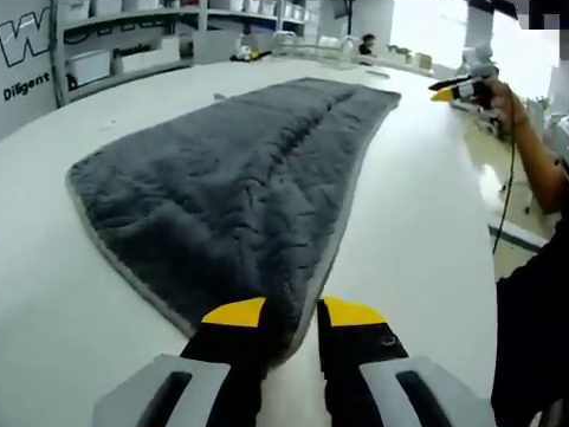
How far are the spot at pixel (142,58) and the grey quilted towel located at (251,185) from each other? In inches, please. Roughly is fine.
98

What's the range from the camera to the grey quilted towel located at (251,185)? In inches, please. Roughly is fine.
9

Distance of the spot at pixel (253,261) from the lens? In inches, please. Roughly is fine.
6

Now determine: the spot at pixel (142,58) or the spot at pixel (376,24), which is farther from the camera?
spot at pixel (376,24)

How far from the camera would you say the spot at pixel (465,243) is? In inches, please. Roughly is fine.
7

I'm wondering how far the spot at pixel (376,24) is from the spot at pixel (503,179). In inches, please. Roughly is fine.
182

